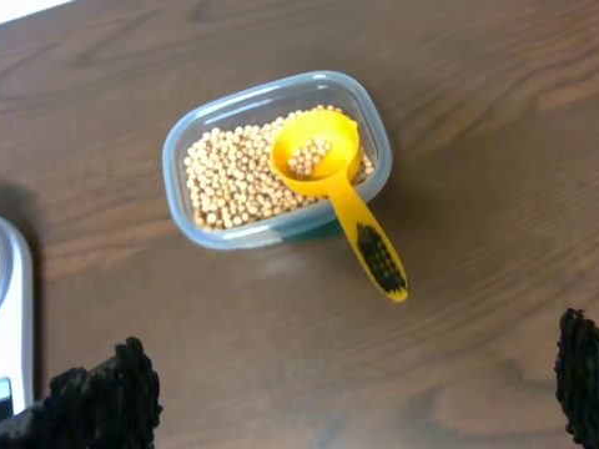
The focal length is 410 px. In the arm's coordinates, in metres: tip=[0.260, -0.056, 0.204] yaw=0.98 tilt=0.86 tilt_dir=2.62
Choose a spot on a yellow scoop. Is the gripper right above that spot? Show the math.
Yellow scoop: pixel (327, 125)
Going straight down, the gripper lands at: (366, 394)
Offset right in the image ≈ -0.024 m
Offset up in the image ≈ 0.184 m
Image right, in the arm's axes = (cos(yaw), sin(yaw)) = (cos(0.98), sin(0.98)) = (0.557, 0.830)
Image up, in the arm's axes = (-sin(yaw), cos(yaw)) = (-0.830, 0.557)
Move = offset right × image right + offset up × image up = -0.024 × (0.557, 0.830) + 0.184 × (-0.830, 0.557) = (-0.166, 0.083) m
Goal = tip + move = (0.260, -0.056) + (-0.166, 0.083) = (0.094, 0.027) m
Length of the move = √((-0.166)² + 0.083²) = 0.186 m
Lined up (within 0.02 m)? 0.186 ≥ 0.02, so no
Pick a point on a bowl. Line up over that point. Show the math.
Bowl: pixel (311, 89)
Going straight down, the gripper lands at: (366, 394)
Offset right in the image ≈ -0.036 m
Offset up in the image ≈ 0.214 m
Image right, in the arm's axes = (cos(yaw), sin(yaw)) = (cos(0.98), sin(0.98)) = (0.557, 0.830)
Image up, in the arm's axes = (-sin(yaw), cos(yaw)) = (-0.830, 0.557)
Move = offset right × image right + offset up × image up = -0.036 × (0.557, 0.830) + 0.214 × (-0.830, 0.557) = (-0.198, 0.089) m
Goal = tip + move = (0.260, -0.056) + (-0.198, 0.089) = (0.062, 0.033) m
Length of the move = √((-0.198)² + 0.089²) = 0.217 m
Lined up to begin with (within 0.02 m)? 0.217 ≥ 0.02, so no
